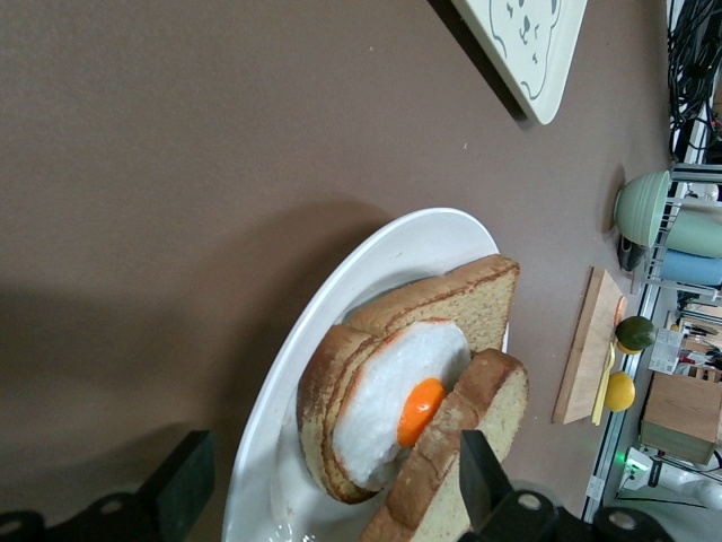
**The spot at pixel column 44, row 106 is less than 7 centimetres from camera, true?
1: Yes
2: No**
2

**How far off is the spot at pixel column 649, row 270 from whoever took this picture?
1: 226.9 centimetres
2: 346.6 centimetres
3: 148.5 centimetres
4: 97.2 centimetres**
4

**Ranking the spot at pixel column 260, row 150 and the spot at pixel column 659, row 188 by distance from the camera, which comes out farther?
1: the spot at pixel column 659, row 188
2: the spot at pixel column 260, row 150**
1

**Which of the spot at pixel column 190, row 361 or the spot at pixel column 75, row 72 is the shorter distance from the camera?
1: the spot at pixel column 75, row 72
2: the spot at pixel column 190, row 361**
1

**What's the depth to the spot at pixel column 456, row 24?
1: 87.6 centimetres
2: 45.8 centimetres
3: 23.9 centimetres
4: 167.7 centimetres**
3

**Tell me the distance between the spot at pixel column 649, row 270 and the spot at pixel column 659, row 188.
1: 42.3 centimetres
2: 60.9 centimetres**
1

